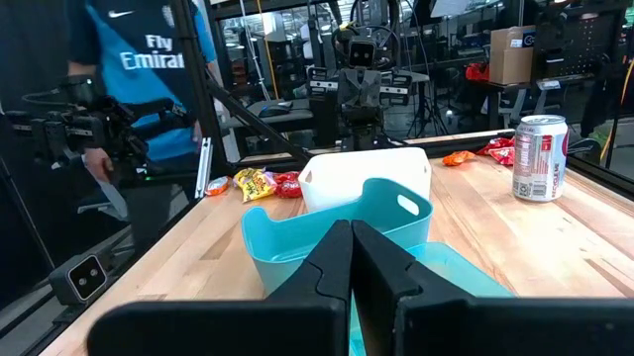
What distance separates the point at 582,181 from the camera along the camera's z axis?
1.747ft

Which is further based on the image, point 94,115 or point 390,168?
point 94,115

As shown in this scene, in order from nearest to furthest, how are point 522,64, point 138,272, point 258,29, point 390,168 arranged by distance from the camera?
point 138,272 → point 390,168 → point 522,64 → point 258,29

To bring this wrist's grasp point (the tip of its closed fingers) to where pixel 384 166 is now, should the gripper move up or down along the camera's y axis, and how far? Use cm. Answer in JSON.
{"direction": "up", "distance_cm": 4.0}

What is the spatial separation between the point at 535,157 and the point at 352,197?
270 mm

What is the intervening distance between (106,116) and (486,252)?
2.766 ft

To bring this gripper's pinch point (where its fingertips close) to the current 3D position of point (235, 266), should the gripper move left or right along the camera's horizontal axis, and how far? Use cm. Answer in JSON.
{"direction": "left", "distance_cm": 12.9}

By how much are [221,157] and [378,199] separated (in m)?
0.47

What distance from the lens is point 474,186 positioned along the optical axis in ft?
1.89

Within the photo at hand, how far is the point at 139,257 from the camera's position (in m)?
0.49

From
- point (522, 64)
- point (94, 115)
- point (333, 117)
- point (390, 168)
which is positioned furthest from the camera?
point (522, 64)

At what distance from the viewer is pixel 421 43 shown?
343.4cm

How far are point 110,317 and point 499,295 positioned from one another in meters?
0.28

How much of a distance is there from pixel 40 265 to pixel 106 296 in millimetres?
2138

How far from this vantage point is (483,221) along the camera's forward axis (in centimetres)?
46.0

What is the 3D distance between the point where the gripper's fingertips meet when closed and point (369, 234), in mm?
18

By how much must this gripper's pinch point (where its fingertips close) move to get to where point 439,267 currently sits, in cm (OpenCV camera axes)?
(10.1, 6.7, 19.6)

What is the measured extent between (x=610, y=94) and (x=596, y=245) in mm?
2573

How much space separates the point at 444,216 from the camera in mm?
491

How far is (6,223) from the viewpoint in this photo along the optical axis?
178.1 cm

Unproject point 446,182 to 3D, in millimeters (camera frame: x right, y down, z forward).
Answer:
(233, 7, 605)

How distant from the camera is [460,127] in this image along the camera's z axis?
355.7 cm

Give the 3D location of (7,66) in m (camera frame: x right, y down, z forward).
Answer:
(-1.612, -0.571, 1.630)

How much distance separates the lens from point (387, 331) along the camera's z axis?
2.52 inches

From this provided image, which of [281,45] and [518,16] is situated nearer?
[518,16]

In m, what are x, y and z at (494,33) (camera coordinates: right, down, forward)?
(1.265, -1.071, 2.345)
